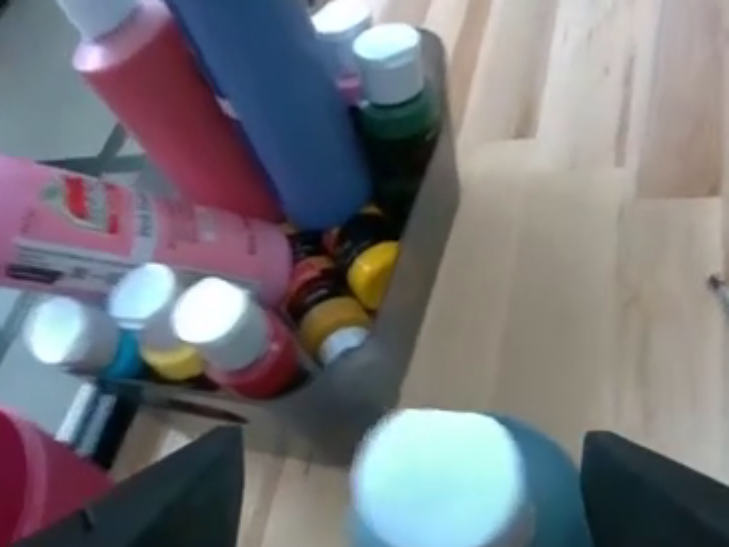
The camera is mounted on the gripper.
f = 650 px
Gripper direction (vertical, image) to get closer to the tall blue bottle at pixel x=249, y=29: up.
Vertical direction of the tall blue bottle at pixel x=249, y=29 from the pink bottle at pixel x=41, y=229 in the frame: up
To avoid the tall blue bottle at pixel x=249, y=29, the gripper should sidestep right.
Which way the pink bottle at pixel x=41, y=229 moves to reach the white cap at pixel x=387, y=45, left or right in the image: right.
